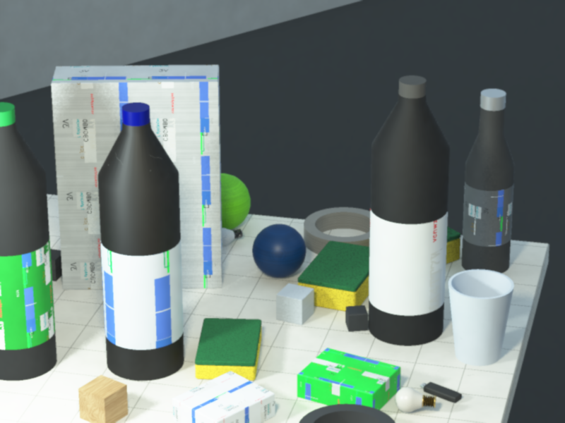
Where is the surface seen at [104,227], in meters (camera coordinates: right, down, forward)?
(-0.194, 0.017, 2.041)

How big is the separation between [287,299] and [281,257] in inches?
3.70

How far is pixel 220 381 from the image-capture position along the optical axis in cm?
203.8

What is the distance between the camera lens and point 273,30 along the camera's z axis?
218.70 inches

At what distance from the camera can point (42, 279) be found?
206.7 cm

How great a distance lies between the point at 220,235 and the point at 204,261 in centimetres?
4.0

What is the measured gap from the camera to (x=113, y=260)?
6.712 ft

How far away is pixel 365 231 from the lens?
96.37 inches

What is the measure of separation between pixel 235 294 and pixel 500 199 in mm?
343

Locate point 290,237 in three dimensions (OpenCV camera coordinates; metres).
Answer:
(0.010, 0.032, 2.298)

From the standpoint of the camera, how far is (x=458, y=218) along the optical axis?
14.261 feet

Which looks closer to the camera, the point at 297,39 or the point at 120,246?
the point at 120,246

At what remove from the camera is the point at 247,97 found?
16.592ft

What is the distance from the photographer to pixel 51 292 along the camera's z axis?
2.10 metres

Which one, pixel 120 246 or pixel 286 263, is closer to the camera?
pixel 120 246

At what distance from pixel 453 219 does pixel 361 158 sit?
410mm

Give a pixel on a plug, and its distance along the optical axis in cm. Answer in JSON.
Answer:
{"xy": [441, 392], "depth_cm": 205.7}

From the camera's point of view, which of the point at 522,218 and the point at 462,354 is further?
the point at 522,218
